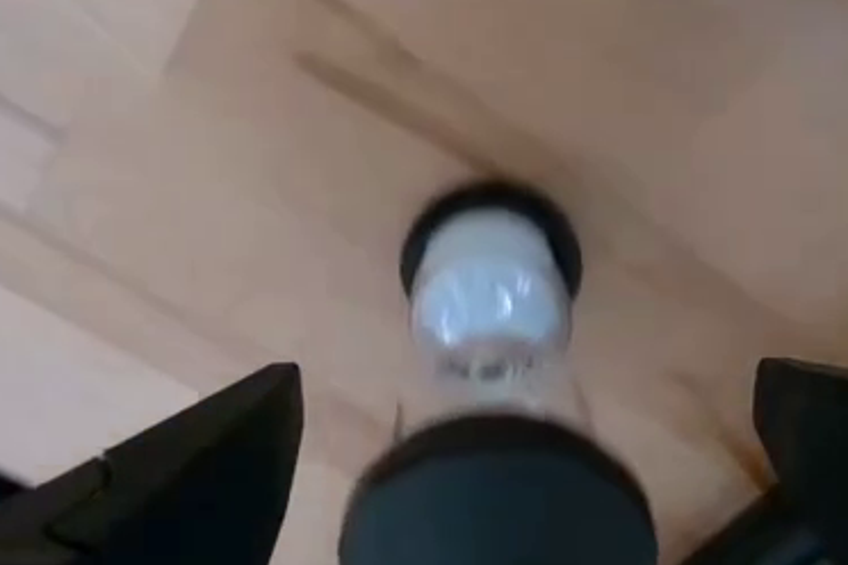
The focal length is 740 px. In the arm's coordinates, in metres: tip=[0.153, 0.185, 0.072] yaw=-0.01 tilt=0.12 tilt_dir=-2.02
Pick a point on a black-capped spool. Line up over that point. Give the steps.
Black-capped spool: at (493, 411)
Where the gripper would land: (540, 394)
Error right in the image ~ -0.007 m
Error up in the image ~ 0.001 m
Image right, in the arm's axes = (cos(yaw), sin(yaw)) = (cos(-0.01), sin(-0.01)) = (1.000, -0.010)
Image up, in the arm's axes = (-sin(yaw), cos(yaw)) = (0.010, 1.000)
Move = error right * image right + error up * image up = -0.007 * (1.000, -0.010) + 0.001 * (0.010, 1.000) = (-0.007, 0.001) m
Goal = tip + move = (0.153, 0.185) + (-0.007, 0.001) = (0.146, 0.186) m
Distance to move = sqrt((-0.007)**2 + 0.001**2) = 0.007 m
Already lined up (within 0.02 m)? 0.007 < 0.02, so yes
